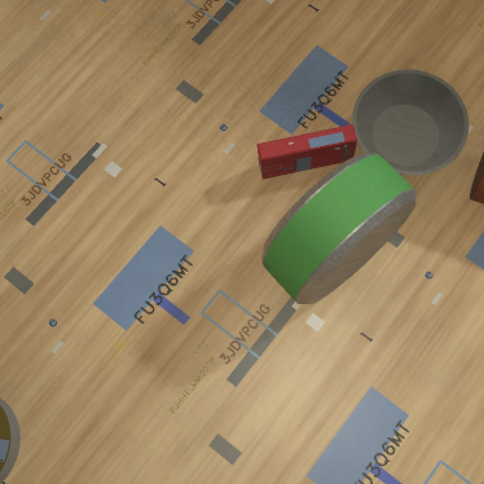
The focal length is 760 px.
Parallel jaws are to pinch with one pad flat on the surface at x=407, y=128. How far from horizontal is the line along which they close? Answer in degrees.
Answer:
90°
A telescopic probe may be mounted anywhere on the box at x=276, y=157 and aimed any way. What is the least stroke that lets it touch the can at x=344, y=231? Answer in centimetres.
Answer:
2 cm
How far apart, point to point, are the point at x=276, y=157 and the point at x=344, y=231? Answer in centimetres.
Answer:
9 cm
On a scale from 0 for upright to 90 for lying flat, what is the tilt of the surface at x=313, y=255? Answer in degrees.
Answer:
51°
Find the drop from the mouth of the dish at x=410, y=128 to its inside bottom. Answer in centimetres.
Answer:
2 cm
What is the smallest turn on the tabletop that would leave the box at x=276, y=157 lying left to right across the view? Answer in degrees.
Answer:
12°
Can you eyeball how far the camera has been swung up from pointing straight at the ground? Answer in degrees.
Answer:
17°
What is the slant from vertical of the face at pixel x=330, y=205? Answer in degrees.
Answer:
82°
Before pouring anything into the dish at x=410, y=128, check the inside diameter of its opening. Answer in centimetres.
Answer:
6 cm
